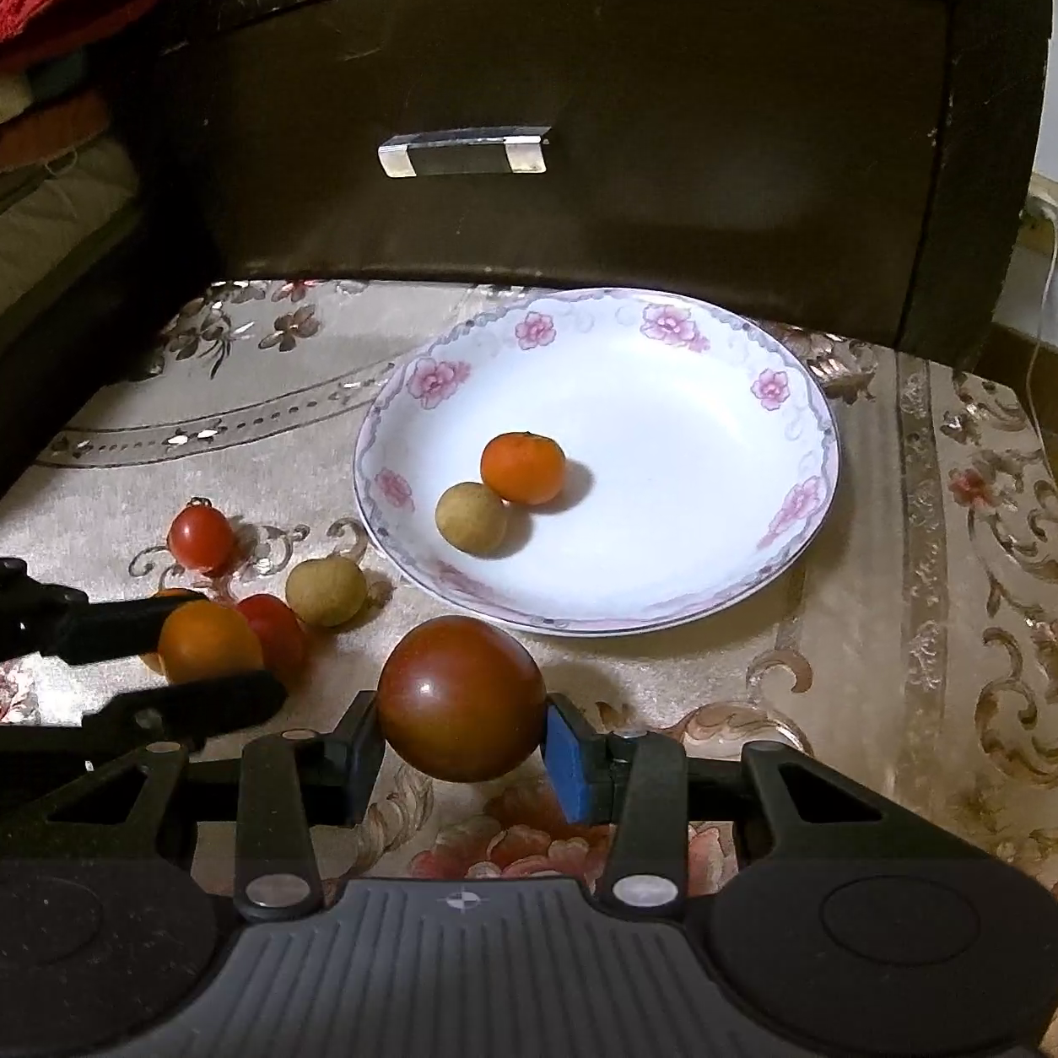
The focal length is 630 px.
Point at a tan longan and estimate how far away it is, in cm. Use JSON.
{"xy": [471, 515], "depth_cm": 21.1}
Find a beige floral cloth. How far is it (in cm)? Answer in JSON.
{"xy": [926, 636], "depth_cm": 17.2}
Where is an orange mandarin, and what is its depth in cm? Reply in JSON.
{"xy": [208, 640], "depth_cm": 16.3}
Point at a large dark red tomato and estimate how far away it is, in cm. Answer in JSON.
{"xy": [461, 699], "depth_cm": 12.5}
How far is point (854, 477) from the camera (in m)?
0.217
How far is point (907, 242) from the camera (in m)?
0.204
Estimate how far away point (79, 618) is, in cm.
15.2
